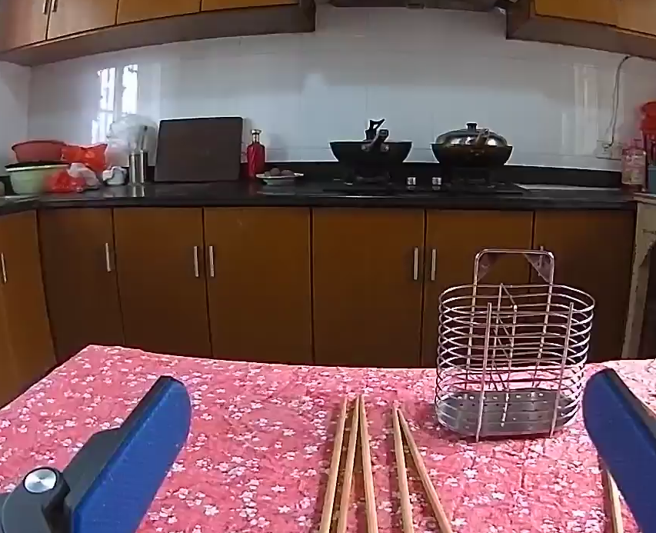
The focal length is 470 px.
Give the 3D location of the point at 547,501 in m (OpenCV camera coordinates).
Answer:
(0.166, 0.189, 0.312)

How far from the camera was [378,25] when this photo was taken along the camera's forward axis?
194.0 centimetres

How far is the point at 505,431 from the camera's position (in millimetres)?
405

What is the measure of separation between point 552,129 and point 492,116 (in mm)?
300

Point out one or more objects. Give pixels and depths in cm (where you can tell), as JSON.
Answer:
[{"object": "wire holder", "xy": [511, 358]}, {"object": "chopsticks", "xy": [407, 516], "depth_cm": 30.9}]

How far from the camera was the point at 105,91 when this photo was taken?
212.5cm

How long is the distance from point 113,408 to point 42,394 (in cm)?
9.7

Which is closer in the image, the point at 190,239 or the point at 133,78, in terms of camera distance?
the point at 190,239

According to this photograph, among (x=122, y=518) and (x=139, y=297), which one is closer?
(x=122, y=518)

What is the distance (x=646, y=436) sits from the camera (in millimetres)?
76

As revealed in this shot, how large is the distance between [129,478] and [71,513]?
19 millimetres

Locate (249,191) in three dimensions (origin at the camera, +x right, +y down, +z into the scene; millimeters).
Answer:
(-288, -267, 1698)

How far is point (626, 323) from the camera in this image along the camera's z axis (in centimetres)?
152.3

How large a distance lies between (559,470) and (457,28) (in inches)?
80.30

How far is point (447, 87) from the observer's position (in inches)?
77.39

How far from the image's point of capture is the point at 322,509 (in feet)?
1.063

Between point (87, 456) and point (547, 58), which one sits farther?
point (547, 58)

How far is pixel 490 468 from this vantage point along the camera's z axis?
0.365m
